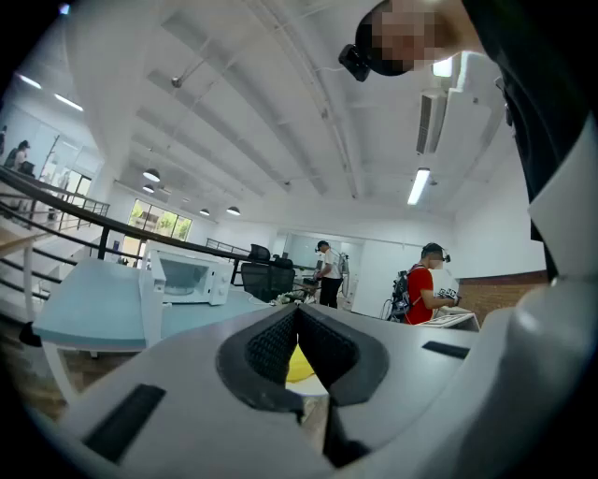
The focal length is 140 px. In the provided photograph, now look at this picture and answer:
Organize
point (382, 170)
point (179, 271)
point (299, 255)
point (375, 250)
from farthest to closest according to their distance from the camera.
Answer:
point (299, 255), point (375, 250), point (382, 170), point (179, 271)

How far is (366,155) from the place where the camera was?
2640mm

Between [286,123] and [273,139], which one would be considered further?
[273,139]

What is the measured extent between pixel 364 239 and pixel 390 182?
5.455 feet

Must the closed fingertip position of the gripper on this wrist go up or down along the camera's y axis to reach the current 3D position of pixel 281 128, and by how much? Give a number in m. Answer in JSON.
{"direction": "up", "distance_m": 2.347}

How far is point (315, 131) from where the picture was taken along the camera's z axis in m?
2.486

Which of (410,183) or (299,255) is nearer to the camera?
(410,183)

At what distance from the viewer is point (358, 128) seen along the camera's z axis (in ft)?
6.849

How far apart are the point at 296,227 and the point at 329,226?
3.787 feet

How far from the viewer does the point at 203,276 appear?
2.290ft

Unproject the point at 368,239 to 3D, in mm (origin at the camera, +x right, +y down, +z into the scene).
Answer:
(1994, 76, 3745)

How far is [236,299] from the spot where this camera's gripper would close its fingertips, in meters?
0.982

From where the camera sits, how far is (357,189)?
3611 millimetres

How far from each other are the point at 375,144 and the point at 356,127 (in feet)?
1.734

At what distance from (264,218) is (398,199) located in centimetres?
476.0

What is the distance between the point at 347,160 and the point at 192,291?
10.503ft

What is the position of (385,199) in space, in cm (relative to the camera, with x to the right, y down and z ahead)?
(260.5, -109.2, 375.4)

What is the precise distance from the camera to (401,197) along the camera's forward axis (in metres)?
3.448

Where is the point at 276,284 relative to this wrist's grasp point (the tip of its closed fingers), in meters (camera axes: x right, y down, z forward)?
(-0.291, 0.577, 1.657)

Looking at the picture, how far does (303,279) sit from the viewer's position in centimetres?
282.4

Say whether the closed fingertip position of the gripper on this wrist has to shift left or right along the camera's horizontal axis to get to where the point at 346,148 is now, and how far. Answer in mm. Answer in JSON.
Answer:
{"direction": "right", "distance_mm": 904}

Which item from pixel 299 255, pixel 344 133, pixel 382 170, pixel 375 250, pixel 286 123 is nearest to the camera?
pixel 344 133

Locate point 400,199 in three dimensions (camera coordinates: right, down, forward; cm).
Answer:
(297.3, -106.4, 351.6)

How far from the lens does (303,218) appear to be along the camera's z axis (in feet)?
16.029

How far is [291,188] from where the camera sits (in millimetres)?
4964

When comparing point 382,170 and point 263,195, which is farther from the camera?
point 263,195

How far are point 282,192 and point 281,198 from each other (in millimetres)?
274
